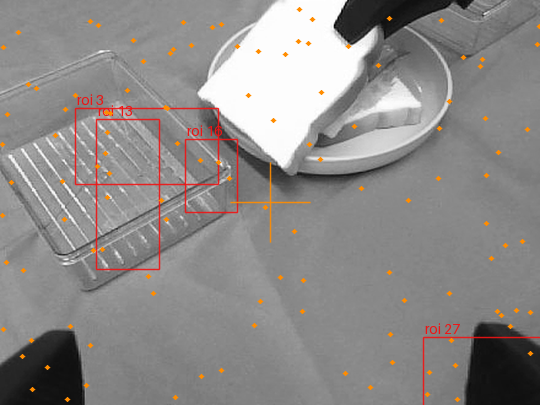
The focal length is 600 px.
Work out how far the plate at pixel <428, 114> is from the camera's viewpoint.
51.2 cm or so.
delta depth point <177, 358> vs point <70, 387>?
Something like 27.6 cm.
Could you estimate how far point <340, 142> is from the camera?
I'd say 50.9 cm.
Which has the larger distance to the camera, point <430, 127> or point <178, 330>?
Point <430, 127> is deeper.
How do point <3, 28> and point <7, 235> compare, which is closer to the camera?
The closer one is point <7, 235>.
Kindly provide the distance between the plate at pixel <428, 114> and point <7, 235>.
They're about 35.0 cm apart.
